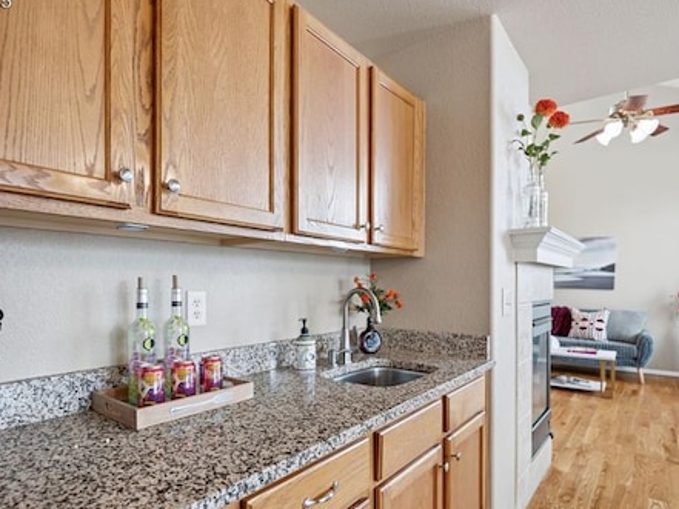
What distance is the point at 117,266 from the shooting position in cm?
126

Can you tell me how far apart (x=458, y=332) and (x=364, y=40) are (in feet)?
4.88

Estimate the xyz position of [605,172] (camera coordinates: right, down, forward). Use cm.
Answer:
(359, -108, 640)

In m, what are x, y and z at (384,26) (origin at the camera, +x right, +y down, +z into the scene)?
(0.20, -1.05, 2.18)

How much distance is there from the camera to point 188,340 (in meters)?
1.31

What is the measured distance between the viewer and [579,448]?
3334 mm

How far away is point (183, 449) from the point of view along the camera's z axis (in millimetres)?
884

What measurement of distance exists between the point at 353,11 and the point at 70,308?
1694mm

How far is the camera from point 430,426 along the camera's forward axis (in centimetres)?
147

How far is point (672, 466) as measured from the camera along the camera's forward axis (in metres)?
3.01

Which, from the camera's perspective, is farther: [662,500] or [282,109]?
[662,500]

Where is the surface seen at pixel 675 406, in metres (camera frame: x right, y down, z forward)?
(3.23, 1.48, 4.46)

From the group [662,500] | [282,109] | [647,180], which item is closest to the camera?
[282,109]

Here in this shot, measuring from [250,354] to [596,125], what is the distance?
6560 millimetres

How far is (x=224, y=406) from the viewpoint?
119cm

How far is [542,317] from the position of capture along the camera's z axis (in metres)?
2.83

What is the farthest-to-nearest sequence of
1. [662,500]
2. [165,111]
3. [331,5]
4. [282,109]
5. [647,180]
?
1. [647,180]
2. [662,500]
3. [331,5]
4. [282,109]
5. [165,111]

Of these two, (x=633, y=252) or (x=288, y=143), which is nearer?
(x=288, y=143)

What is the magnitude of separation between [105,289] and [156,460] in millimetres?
581

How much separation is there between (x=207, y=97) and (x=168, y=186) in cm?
27

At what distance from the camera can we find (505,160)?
87.8 inches

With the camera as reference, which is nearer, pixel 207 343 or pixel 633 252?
pixel 207 343

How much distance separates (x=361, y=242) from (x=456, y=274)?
23.5 inches
